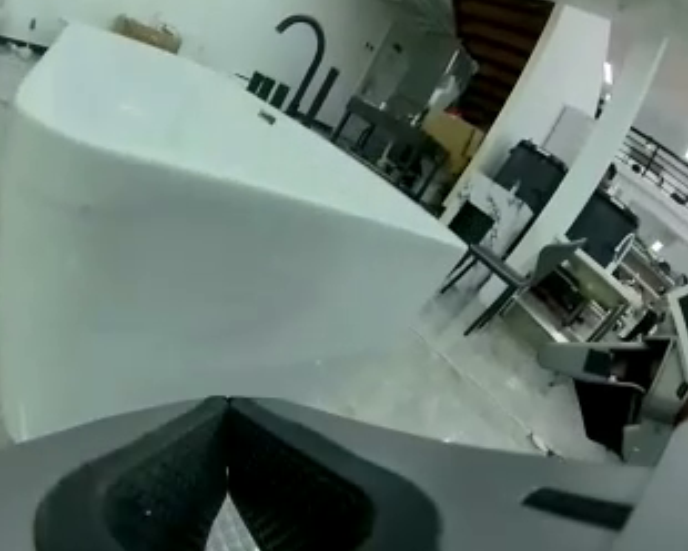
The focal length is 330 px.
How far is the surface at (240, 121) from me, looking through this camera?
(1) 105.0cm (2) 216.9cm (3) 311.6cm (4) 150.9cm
1
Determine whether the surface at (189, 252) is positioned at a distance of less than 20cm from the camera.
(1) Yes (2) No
2
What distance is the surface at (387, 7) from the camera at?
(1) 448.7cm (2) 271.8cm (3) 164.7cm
1
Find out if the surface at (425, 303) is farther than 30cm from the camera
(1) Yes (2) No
1
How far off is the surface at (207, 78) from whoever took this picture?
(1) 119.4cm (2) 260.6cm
1
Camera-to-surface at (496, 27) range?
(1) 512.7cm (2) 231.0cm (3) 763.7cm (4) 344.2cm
4
